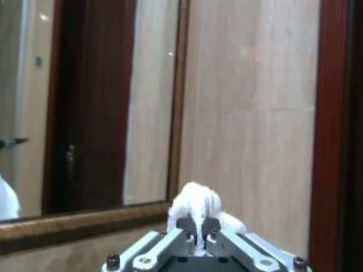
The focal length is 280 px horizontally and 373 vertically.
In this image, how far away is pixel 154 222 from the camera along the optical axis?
2.606ft

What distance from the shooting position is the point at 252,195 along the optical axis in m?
0.797

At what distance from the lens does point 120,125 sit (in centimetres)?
120.5

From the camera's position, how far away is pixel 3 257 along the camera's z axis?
0.525 meters

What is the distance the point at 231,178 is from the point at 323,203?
10.50 inches

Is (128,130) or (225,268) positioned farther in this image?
(128,130)

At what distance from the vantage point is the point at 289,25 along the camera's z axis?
2.508 ft

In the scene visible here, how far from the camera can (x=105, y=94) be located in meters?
1.448

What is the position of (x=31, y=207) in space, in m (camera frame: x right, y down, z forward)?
(-0.883, 0.315, 1.641)

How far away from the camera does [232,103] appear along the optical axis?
86.3 centimetres

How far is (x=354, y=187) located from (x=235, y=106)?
35.5 cm

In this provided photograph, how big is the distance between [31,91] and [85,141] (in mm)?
529

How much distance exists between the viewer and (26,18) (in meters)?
1.871

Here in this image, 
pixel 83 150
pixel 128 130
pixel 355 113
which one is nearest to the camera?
pixel 355 113

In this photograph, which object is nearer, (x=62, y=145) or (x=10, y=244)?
(x=10, y=244)

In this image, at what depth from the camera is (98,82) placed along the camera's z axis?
1497 mm

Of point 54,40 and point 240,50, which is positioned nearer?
point 240,50

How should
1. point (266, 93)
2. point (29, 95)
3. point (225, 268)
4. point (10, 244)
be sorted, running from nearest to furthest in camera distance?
point (225, 268) → point (10, 244) → point (266, 93) → point (29, 95)

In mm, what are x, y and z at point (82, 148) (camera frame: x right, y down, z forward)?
(-551, 52, 1557)

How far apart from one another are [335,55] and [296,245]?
1.187ft

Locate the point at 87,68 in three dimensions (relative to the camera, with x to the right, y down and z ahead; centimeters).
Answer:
(-53.1, -29.0, 158.3)

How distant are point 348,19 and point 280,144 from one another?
0.276 m

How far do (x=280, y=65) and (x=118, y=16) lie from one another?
0.930 meters
